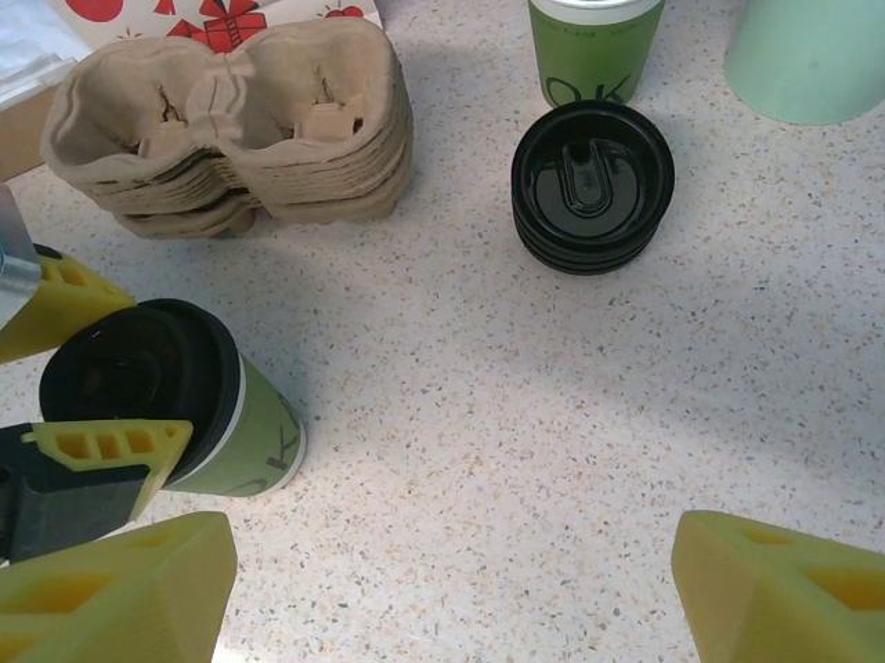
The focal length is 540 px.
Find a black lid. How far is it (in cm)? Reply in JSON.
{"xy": [591, 176], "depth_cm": 31.8}
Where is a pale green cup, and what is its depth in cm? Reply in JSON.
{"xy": [804, 58], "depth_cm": 31.6}
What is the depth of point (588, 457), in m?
0.307
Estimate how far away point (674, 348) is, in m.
0.319
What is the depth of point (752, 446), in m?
0.293
